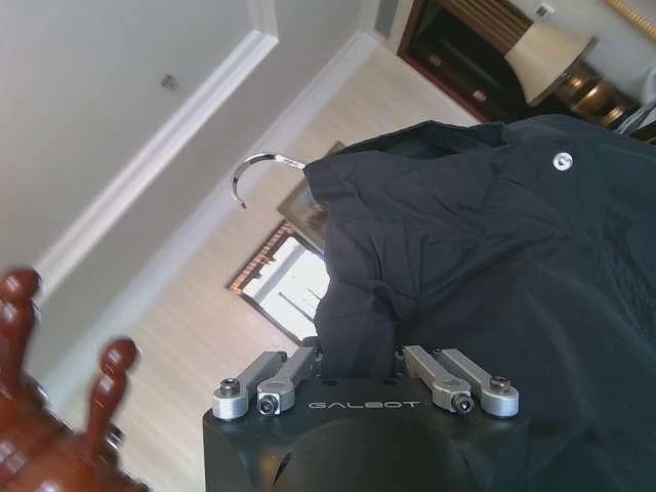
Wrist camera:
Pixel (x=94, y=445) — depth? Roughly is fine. About 35 centimetres
